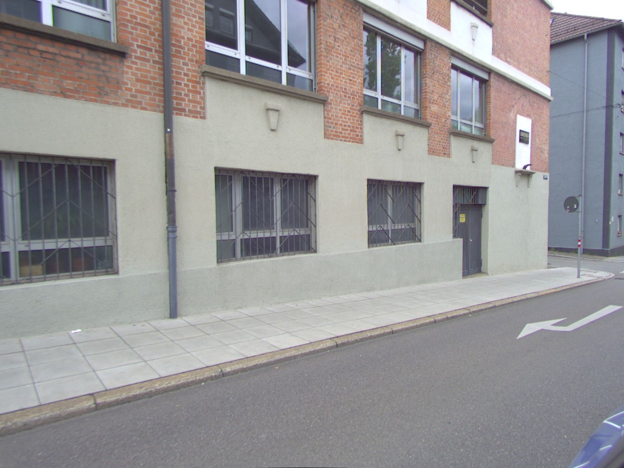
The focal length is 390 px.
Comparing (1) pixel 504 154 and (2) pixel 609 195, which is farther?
(2) pixel 609 195

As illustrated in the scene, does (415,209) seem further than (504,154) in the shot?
No

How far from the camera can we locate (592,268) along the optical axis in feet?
57.4

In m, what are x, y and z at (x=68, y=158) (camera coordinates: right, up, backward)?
(-3.25, 0.97, -5.08)

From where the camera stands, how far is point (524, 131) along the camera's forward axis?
48.3 feet

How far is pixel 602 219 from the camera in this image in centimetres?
2464

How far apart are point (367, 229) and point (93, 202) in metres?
5.65

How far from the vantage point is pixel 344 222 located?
849 centimetres

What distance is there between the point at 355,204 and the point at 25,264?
610cm

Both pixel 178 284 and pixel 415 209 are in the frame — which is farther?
pixel 415 209

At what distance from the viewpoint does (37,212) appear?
5051 millimetres

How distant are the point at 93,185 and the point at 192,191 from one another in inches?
54.5

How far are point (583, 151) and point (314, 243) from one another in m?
24.8

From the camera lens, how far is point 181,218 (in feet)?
19.9

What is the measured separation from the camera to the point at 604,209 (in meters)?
24.5

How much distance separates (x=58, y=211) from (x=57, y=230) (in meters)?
0.25

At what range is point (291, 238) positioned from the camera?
7858 mm

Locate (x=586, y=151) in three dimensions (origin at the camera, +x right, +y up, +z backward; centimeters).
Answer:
(1757, 508, -2503)

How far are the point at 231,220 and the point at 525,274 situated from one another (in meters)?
11.4

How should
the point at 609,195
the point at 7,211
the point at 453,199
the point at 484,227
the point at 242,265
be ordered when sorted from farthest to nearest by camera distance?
1. the point at 609,195
2. the point at 484,227
3. the point at 453,199
4. the point at 242,265
5. the point at 7,211

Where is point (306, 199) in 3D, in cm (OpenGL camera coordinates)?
(-12, 70, -813)

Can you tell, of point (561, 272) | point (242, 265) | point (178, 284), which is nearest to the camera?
point (178, 284)

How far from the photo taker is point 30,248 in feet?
16.3
